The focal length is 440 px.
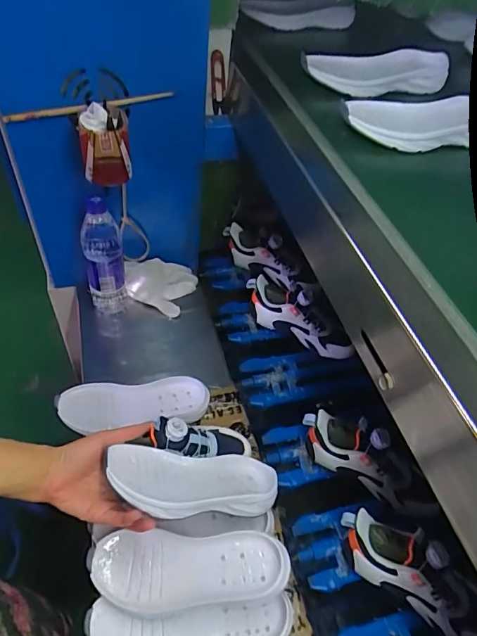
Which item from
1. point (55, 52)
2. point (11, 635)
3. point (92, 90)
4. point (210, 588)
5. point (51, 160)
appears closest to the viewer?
point (11, 635)

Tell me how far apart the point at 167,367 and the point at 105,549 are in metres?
0.328

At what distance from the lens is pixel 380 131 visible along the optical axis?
528 millimetres

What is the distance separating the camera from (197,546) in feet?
1.711

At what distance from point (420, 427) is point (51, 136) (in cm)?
66.3

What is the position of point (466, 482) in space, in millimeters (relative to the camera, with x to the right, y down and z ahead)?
(308, 223, 592)

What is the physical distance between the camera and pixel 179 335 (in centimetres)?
80.2

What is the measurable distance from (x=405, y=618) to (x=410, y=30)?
1.023 metres

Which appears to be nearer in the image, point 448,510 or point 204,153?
point 448,510

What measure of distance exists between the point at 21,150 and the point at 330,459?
63.7 centimetres

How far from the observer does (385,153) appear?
1.755 feet

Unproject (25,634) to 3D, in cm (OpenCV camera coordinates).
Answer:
(-21.5, 32.0, 44.2)

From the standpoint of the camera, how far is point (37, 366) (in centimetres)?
207.0

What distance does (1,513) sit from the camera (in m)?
1.098

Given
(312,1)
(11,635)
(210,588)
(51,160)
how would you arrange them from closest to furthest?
(11,635), (210,588), (51,160), (312,1)

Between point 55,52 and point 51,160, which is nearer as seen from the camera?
point 51,160

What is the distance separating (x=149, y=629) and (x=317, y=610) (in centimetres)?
35.1

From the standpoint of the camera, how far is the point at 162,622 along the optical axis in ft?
1.625

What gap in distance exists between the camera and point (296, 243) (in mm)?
918

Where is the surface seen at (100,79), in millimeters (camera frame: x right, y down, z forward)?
(-180, -310, 569)

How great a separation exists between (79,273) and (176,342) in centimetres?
22.7

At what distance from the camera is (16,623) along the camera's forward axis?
43.3 cm

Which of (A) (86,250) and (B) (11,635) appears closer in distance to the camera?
(B) (11,635)
